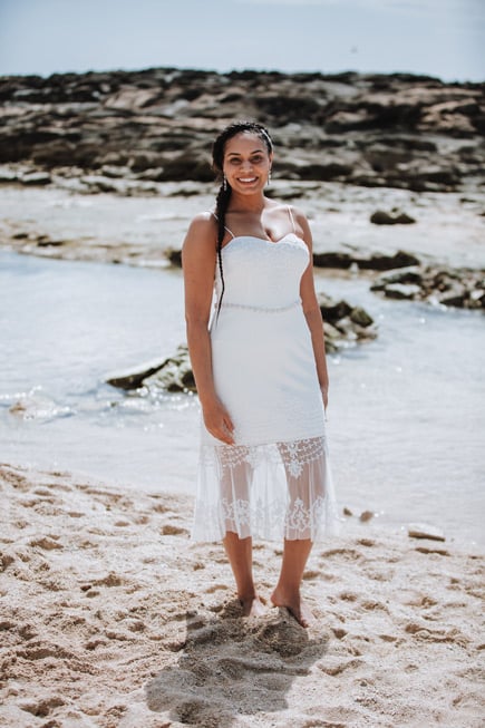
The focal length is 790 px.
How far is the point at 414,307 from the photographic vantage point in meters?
9.77

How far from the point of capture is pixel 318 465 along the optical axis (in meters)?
2.87

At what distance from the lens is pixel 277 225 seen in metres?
2.91

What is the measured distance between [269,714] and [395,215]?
13152mm

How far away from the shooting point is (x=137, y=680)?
2.55 meters

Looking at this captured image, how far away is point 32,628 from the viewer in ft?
9.20

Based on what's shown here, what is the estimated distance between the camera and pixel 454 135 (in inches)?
975

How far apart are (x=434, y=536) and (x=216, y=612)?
4.78ft

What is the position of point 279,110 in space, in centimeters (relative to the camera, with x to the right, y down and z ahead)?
(135, -928, 2880)

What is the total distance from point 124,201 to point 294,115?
39.7 feet

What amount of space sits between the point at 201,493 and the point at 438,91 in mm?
28326

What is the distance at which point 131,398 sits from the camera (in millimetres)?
6301

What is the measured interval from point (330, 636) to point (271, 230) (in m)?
1.52

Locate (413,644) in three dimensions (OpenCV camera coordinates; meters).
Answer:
(0.62, 1.03, 2.88)

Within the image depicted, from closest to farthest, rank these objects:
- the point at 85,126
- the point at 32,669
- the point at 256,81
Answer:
the point at 32,669 → the point at 85,126 → the point at 256,81

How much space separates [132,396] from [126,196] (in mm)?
13482

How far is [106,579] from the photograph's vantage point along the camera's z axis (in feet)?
10.7

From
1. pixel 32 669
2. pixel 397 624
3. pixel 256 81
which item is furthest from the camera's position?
pixel 256 81

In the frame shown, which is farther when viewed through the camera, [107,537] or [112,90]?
[112,90]

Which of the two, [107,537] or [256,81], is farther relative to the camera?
[256,81]

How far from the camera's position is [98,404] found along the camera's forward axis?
20.3 ft

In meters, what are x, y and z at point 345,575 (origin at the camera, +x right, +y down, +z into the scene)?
(0.46, 0.94, 3.50)

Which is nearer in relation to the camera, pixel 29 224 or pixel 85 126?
pixel 29 224
